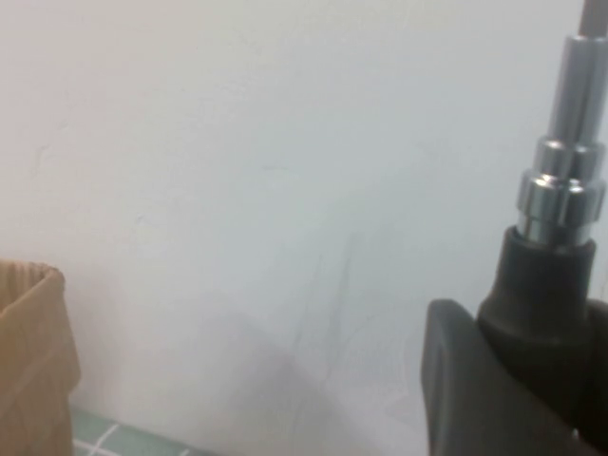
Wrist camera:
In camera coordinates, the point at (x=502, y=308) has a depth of 99 mm.
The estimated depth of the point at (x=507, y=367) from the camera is 88 mm.
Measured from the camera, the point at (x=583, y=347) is 92 mm away.
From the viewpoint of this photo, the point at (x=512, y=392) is 77 mm away.
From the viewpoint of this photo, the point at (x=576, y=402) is 76 mm away.
